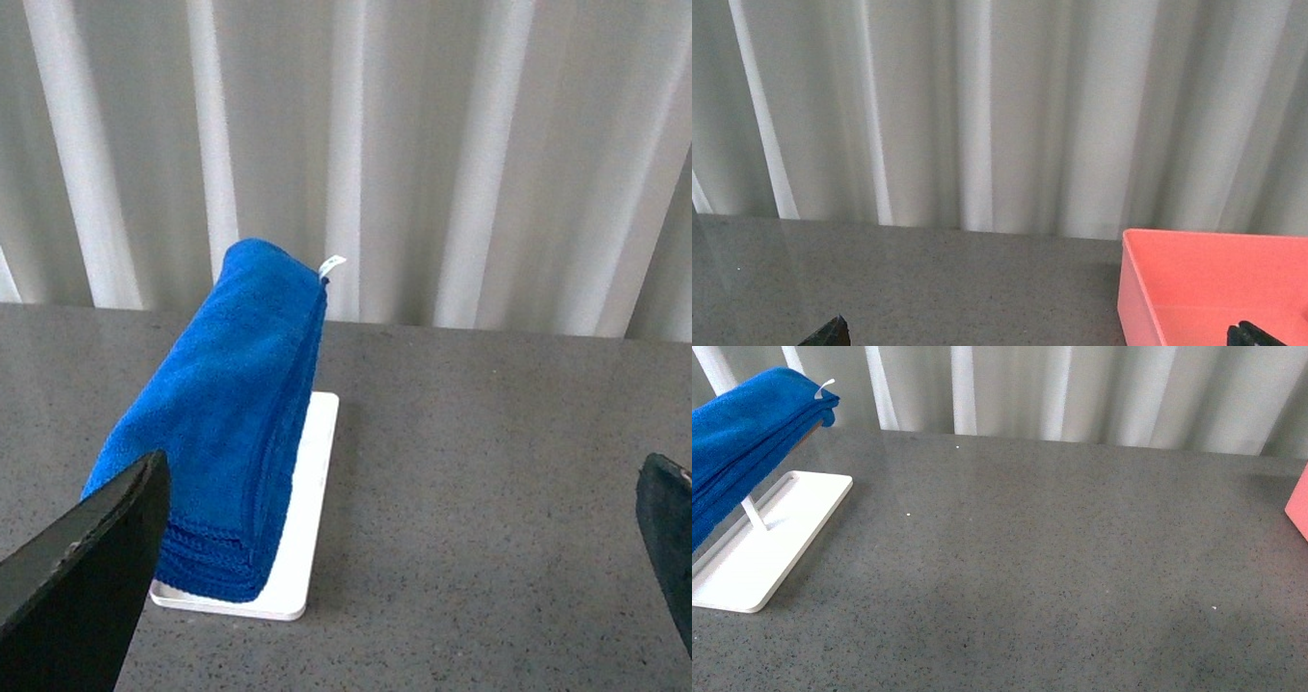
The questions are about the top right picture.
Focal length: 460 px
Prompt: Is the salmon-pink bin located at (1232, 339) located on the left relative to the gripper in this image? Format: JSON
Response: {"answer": false}

